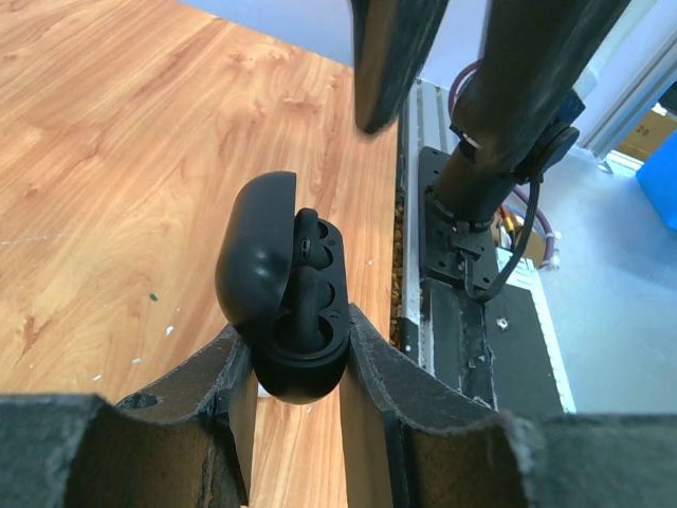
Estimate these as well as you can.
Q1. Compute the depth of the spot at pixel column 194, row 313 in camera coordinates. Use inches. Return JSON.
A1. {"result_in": 10.8}

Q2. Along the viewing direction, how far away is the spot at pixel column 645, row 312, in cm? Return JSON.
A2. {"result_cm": 44.7}

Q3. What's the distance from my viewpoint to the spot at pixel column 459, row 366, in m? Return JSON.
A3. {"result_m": 0.323}

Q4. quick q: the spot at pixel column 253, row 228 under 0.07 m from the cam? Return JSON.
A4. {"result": false}

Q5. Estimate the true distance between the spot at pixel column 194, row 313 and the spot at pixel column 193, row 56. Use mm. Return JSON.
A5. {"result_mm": 344}

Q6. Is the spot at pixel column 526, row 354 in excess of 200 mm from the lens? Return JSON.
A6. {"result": true}

